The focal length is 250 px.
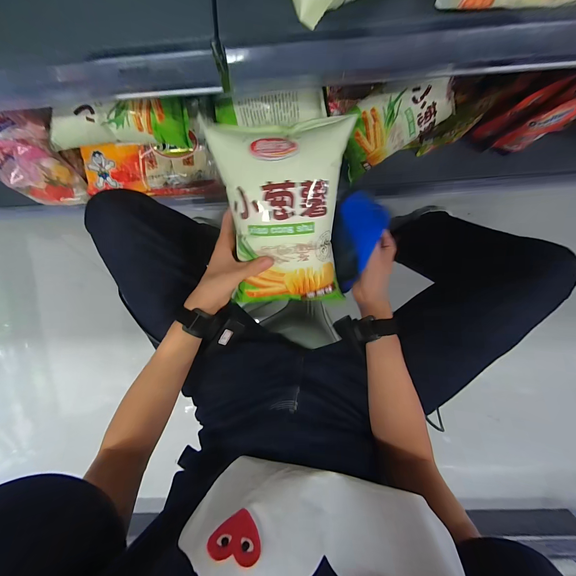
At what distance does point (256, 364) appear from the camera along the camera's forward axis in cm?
44.4

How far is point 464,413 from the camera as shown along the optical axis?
1307 mm

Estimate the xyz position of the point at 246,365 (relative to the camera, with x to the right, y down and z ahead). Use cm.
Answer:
(-7.2, 13.5, 43.9)

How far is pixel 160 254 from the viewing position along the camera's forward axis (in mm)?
377

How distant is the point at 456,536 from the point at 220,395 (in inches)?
13.31

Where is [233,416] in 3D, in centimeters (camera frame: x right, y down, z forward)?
(-8.9, 21.0, 41.5)

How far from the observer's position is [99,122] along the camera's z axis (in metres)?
0.47

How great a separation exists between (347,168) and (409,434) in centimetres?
57.2

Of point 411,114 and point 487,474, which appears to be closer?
point 411,114

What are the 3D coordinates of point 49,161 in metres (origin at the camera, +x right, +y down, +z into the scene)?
(-0.555, -0.294, 0.591)

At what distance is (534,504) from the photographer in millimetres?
1039

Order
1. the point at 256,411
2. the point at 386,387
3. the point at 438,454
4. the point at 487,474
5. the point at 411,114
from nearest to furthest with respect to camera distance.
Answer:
the point at 386,387
the point at 256,411
the point at 411,114
the point at 487,474
the point at 438,454

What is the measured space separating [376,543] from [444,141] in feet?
2.23

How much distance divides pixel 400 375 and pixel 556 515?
1.30 metres

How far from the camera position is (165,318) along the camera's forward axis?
0.39 metres

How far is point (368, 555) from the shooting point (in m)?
0.20

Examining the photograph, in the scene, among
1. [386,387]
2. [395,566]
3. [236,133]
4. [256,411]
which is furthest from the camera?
[256,411]

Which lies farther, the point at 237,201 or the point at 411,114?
the point at 411,114

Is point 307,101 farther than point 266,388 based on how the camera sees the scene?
Yes

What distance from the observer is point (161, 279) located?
1.252 feet

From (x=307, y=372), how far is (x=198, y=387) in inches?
7.18

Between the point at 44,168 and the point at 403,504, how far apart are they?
90.0cm

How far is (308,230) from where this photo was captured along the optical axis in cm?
30.3
